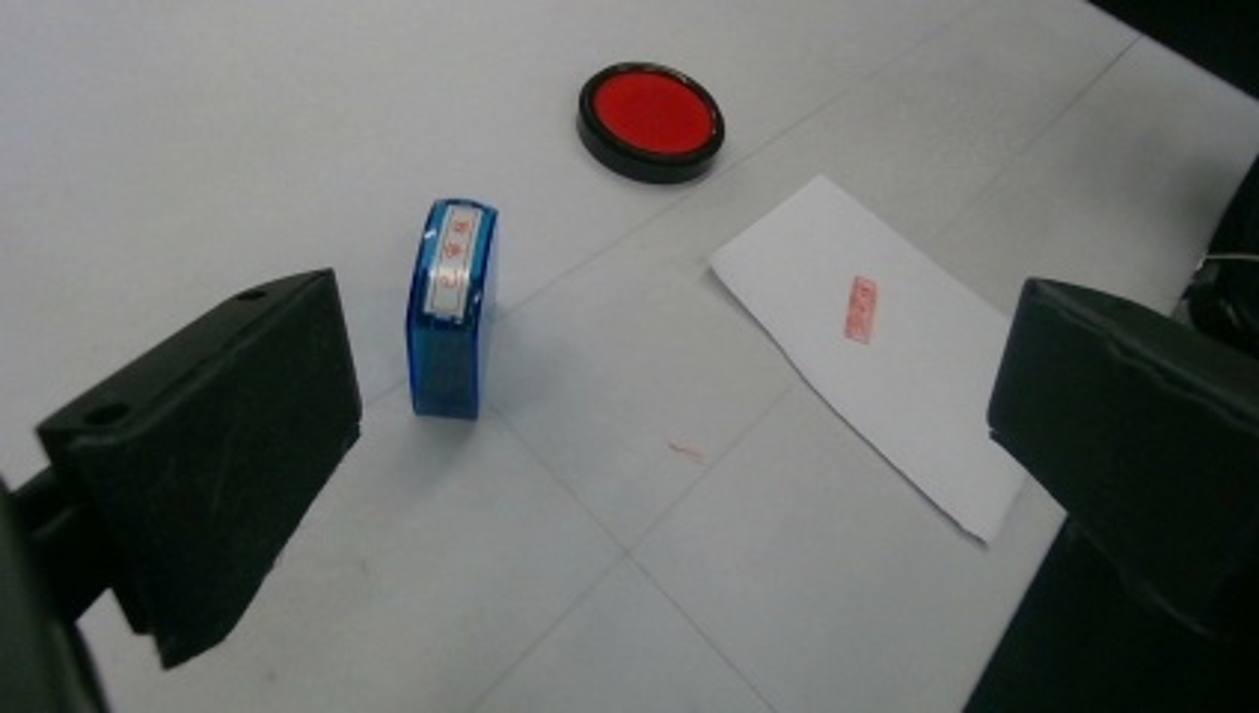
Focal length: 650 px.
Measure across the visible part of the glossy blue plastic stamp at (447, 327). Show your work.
True size ≈ 6.5 cm
Edge pixels: (437, 413), (463, 201)
Size in pixels = √((463 - 437)² + (413 - 201)²) = 214 px
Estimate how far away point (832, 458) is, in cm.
23.0
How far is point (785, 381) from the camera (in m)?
0.24
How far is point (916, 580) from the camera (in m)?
0.21
